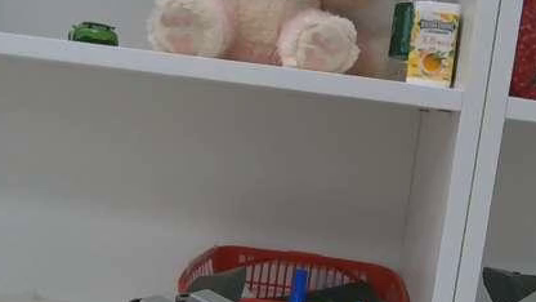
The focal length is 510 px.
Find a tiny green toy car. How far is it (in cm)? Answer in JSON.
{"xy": [86, 31], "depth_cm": 47.7}
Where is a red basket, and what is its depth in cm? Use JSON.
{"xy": [269, 269], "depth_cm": 69.1}
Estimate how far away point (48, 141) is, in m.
0.687
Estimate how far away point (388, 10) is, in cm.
63.9
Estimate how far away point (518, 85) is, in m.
0.589
